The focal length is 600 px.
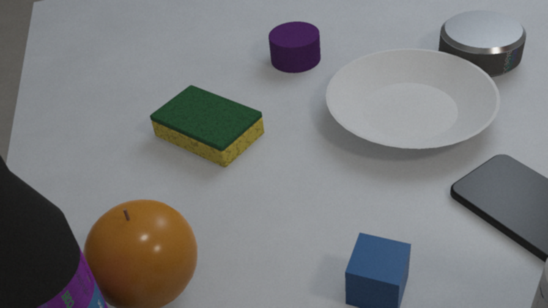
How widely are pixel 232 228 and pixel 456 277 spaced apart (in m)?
0.18

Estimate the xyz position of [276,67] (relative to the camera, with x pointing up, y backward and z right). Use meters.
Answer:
(0.095, -0.661, 0.002)

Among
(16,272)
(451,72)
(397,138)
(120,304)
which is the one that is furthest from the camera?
(451,72)

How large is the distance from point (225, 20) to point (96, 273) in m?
0.44

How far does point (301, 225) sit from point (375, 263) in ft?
0.31

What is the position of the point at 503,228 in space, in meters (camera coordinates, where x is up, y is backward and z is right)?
(-0.057, -0.456, 0.174)

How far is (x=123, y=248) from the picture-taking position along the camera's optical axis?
39.3 centimetres

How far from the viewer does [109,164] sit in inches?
22.27

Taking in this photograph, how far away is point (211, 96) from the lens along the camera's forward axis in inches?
23.18

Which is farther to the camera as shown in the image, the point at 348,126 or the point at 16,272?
the point at 348,126

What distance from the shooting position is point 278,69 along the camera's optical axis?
65.9 centimetres

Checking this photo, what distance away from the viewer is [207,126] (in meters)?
0.55

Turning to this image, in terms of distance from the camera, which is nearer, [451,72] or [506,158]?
[506,158]

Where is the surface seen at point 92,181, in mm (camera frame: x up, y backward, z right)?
(-26, -550, -166)

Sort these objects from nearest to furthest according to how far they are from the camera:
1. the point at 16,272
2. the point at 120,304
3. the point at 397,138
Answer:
the point at 16,272, the point at 120,304, the point at 397,138

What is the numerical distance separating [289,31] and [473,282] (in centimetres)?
34.5

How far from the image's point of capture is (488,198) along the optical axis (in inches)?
18.82

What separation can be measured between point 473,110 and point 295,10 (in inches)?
11.59

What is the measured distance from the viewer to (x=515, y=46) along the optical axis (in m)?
0.60

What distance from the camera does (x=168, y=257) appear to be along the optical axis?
15.72 inches

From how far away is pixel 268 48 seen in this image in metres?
0.70

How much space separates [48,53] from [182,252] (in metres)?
0.44

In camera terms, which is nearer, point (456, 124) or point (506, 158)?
point (506, 158)
